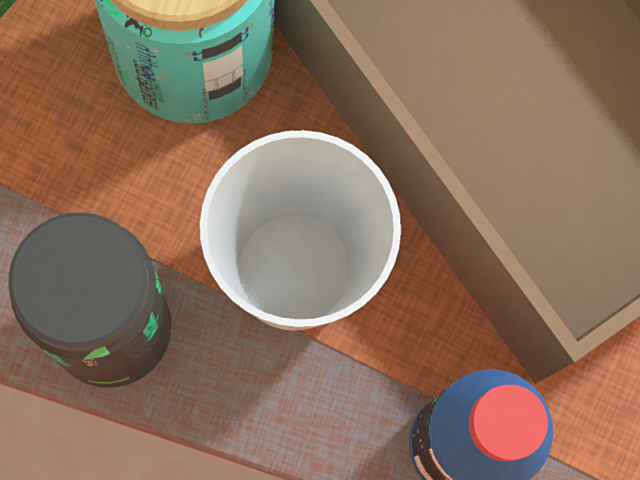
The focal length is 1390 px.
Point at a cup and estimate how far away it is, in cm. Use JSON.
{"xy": [300, 229], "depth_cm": 71.2}
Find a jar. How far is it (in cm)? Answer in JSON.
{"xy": [90, 299], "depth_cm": 56.6}
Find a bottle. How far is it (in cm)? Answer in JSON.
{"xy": [482, 430], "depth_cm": 55.9}
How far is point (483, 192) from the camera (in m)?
0.721
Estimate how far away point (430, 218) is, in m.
0.691
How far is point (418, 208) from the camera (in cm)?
70.1
